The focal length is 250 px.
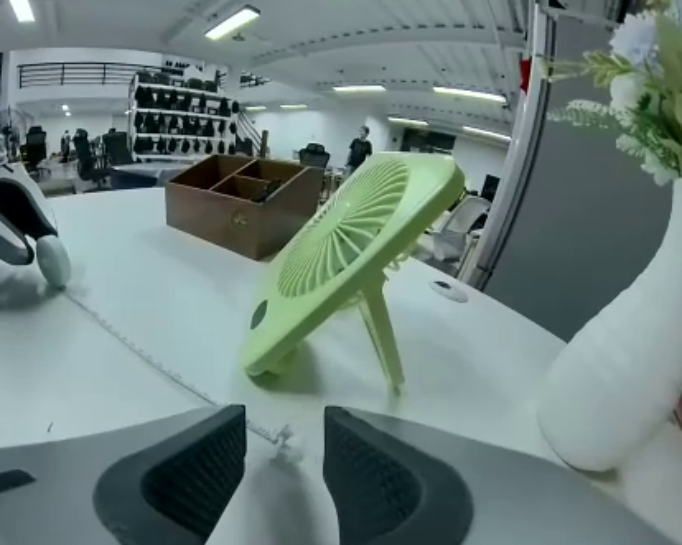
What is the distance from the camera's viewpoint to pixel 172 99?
3.132 m

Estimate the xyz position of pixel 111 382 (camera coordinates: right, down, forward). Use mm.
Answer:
(-132, 66, 99)

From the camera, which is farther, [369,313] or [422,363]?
[422,363]

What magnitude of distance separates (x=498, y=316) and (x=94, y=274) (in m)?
0.499

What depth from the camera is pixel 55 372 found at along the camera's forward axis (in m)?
0.083

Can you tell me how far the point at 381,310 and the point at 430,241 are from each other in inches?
72.50

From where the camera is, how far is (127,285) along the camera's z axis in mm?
181

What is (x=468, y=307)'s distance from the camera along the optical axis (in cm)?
33.5

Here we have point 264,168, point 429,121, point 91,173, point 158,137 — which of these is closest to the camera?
point 264,168

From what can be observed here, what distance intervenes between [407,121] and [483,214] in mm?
4410

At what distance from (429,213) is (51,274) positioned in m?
0.298

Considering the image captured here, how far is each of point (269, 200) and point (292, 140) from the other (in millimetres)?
5249

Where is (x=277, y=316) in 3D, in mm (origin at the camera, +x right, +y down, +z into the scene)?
(-37, 27, 145)

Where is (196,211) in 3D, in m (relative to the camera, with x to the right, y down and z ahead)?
(-0.197, -0.089, 0.306)

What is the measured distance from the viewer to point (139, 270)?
20.8 centimetres

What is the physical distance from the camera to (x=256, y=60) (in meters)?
3.696

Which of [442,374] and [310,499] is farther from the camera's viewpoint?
[442,374]

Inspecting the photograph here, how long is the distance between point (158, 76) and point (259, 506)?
203.08 inches

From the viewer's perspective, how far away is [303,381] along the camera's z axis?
0.510 ft

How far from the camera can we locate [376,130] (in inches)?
204.84

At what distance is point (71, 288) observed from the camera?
149 mm

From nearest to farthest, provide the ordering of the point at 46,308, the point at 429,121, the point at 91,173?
the point at 46,308 < the point at 91,173 < the point at 429,121
